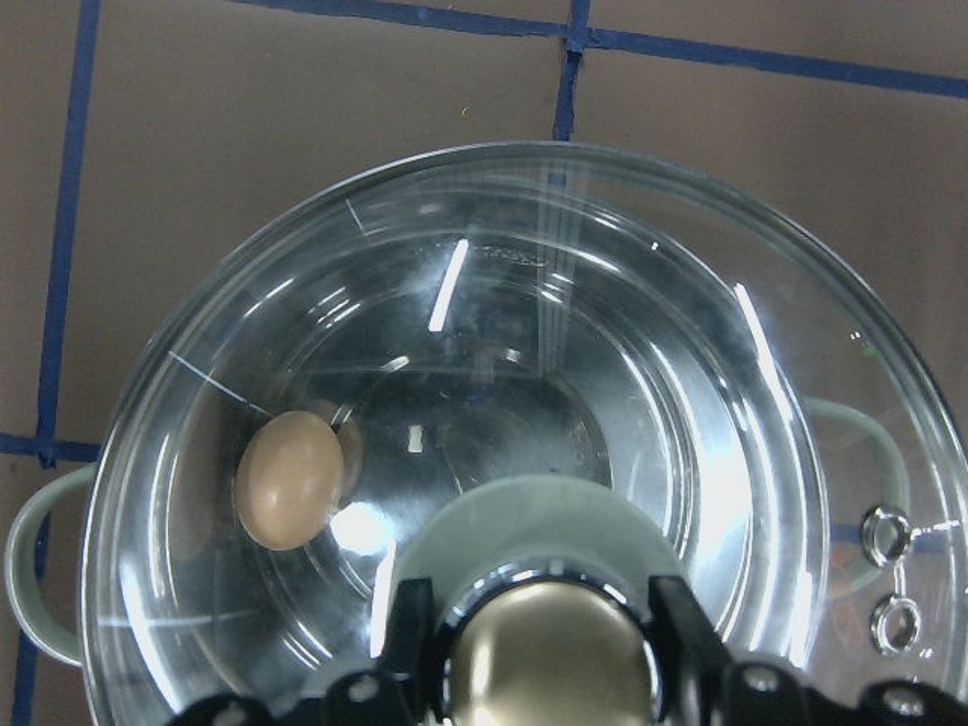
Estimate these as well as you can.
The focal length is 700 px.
[request] Looking at this photo, what's the depth of the egg at pixel column 288, row 492?
a) 28.2 centimeters b) 16.5 centimeters c) 48.0 centimeters d) 9.7 centimeters
[reply] a)
[request] How broad is the egg at pixel column 288, row 492?
a) 2.2 centimeters b) 0.5 centimeters c) 4.3 centimeters d) 1.1 centimeters
[reply] c)
